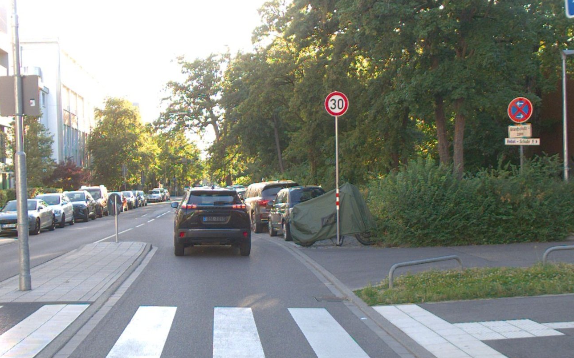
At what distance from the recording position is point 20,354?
6.63 m

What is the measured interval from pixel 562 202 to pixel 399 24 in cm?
571

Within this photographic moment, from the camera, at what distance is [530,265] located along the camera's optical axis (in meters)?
12.0

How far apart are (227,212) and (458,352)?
9.40 meters

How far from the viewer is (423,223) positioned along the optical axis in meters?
17.4

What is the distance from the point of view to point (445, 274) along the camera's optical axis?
36.8 ft

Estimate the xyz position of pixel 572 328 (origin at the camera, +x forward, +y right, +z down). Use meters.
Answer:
(7.67, 2.98, 1.50)

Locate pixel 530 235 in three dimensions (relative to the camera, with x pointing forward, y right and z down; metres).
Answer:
(17.62, 5.84, 1.32)

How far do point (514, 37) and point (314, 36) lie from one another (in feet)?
34.5

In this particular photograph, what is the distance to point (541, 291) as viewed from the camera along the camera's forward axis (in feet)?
33.4

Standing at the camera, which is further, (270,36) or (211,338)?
(270,36)

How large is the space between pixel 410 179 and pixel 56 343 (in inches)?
507

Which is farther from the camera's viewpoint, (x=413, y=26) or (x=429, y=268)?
(x=413, y=26)

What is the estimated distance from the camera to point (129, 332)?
776cm

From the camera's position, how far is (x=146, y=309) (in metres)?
9.22

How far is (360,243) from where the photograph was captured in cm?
1865

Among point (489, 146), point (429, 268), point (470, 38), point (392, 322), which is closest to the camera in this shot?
point (392, 322)

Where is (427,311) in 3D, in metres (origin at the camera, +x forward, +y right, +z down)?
(9.17, 1.77, 1.60)

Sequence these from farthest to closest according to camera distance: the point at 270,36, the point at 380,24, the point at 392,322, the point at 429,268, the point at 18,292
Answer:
the point at 270,36 → the point at 380,24 → the point at 429,268 → the point at 18,292 → the point at 392,322

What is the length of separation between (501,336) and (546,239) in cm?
1069

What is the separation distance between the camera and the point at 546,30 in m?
19.9

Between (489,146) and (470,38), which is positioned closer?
(470,38)

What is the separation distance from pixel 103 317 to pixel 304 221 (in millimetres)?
10465
